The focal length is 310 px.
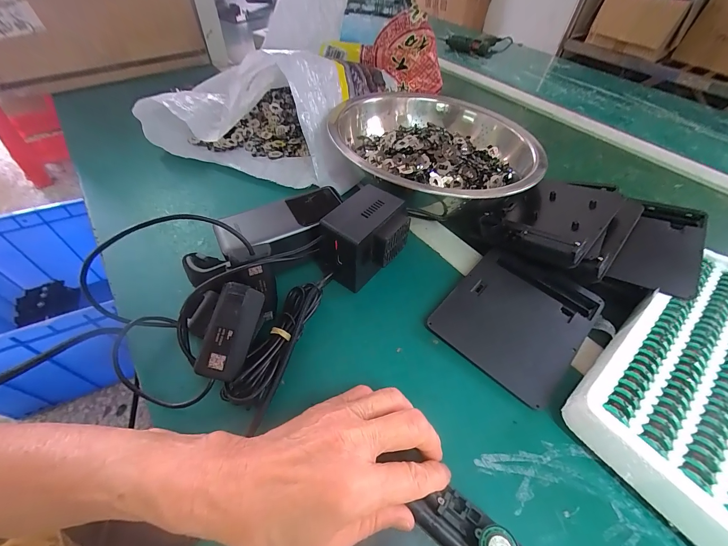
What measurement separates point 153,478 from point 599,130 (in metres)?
0.78

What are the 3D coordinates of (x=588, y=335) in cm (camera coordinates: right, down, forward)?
(19.9, 5.6, 27.7)

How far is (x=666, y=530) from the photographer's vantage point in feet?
0.66

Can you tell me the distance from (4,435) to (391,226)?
1.022ft

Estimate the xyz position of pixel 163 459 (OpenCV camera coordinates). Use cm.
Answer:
(-12.0, 11.1, 18.7)

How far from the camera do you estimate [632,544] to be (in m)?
0.20

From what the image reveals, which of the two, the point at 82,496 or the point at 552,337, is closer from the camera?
the point at 82,496

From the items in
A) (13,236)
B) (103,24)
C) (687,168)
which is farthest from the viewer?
(13,236)

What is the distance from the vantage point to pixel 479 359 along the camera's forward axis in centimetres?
26.6

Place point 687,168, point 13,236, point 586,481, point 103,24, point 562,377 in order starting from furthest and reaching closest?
1. point 13,236
2. point 103,24
3. point 687,168
4. point 562,377
5. point 586,481

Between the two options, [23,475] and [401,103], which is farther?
[401,103]

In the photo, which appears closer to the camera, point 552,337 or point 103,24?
point 552,337

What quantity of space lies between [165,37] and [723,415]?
104.1 centimetres

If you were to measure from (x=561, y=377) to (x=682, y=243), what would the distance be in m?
0.20

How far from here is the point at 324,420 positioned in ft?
0.62

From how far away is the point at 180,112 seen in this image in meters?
0.44

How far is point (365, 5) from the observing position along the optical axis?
20.04 inches

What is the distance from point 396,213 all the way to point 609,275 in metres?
0.21

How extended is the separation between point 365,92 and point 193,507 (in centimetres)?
50.2

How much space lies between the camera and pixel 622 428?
0.20 m

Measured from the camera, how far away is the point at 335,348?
27.7cm

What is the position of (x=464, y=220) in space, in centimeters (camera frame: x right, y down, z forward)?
(11.5, -6.0, 35.7)

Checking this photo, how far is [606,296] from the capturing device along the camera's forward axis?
0.29 m
